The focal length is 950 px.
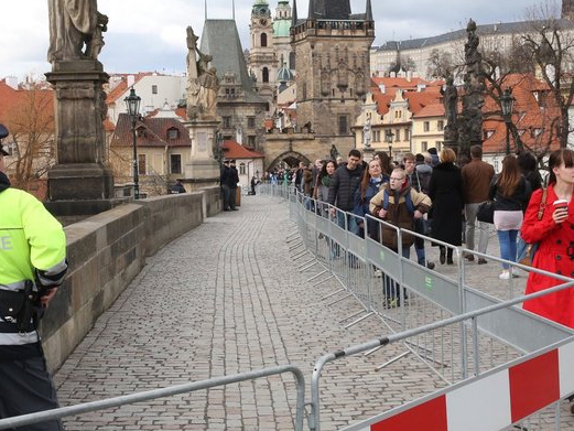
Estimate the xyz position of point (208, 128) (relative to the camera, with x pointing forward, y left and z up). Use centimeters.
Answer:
(3718, 307, 342)

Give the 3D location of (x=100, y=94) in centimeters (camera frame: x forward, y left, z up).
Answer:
(1426, 280, 182)

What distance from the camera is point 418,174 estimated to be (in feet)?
56.4

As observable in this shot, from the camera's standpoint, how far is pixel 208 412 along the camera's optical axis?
21.6ft

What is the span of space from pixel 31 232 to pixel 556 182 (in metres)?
3.99

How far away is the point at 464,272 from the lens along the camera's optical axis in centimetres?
719

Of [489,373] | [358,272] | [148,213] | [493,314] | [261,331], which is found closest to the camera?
[489,373]

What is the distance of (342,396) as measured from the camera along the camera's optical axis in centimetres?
694

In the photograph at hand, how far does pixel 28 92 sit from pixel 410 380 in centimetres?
5653

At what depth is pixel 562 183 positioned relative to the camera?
22.0 ft

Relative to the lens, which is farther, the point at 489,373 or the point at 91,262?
the point at 91,262

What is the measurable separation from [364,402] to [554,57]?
29.9 meters

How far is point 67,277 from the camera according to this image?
333 inches

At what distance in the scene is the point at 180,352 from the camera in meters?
8.85

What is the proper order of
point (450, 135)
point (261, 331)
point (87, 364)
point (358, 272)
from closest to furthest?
point (87, 364)
point (261, 331)
point (358, 272)
point (450, 135)

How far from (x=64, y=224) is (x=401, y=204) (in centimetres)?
504

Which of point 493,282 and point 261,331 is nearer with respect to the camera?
point 493,282

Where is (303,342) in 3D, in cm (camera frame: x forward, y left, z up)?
(929, -16, -124)

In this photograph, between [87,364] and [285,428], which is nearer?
[285,428]

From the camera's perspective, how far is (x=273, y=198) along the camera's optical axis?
52.5m

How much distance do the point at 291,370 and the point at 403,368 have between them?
469cm

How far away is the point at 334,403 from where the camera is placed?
6.70m

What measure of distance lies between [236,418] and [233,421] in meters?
0.07
